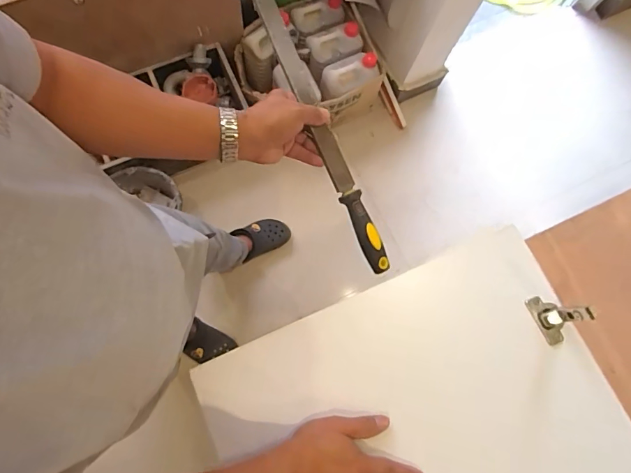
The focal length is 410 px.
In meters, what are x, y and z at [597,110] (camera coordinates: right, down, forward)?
(1.093, -0.495, 1.655)

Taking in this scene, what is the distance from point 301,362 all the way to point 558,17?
1852mm

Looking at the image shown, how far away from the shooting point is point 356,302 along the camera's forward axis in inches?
21.47

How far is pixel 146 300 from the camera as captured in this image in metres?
0.34

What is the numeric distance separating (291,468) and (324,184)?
3.574 ft

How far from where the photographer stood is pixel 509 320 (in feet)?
1.83

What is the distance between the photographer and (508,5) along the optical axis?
1.72 meters

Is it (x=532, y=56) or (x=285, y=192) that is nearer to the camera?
(x=285, y=192)

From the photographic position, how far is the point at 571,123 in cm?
166.7

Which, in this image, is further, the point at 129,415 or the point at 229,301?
the point at 229,301

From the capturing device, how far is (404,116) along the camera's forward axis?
4.854ft

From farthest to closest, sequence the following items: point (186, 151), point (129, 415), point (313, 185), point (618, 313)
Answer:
point (313, 185), point (618, 313), point (186, 151), point (129, 415)

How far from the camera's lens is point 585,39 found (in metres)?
1.65

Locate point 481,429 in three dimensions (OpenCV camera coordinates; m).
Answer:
(0.200, 0.235, 0.524)

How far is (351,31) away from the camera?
4.197 ft

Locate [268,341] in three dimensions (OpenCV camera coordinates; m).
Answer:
(-0.062, 0.135, 0.527)

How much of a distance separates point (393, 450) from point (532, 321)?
0.797 feet

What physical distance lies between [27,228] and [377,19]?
136.7cm

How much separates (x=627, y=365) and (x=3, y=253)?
27.54 inches

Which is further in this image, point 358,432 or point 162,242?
point 358,432

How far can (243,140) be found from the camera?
470mm

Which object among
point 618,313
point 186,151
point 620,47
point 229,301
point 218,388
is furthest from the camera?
point 620,47

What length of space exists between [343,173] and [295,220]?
87.8cm
